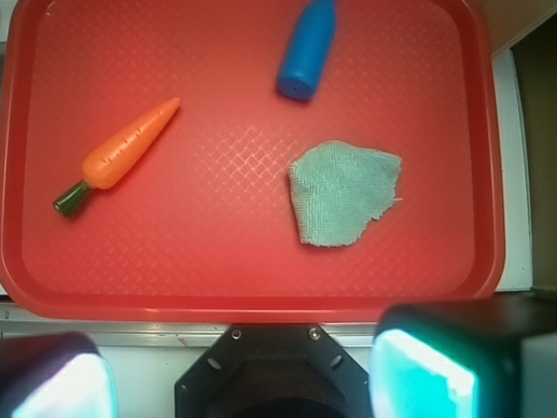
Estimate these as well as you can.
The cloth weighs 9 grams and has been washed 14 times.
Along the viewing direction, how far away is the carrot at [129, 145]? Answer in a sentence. The carrot at [129, 145] has a depth from the camera of 26.2 centimeters.
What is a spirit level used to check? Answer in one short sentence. A spirit level checks whether a surface is perfectly horizontal or vertical.
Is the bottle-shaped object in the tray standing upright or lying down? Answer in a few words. Lying down
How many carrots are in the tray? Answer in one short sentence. There is one carrot in the tray.
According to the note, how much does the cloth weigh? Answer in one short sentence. The cloth weighs 9 grams.
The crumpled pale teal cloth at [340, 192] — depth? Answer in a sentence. From the viewpoint of this photo, the crumpled pale teal cloth at [340, 192] is 26.8 centimeters away.
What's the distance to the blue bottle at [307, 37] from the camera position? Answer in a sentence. Measured from the camera, the blue bottle at [307, 37] is 28.7 centimeters away.
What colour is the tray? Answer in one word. Red
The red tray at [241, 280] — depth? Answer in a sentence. The red tray at [241, 280] is at a depth of 27.4 centimeters.
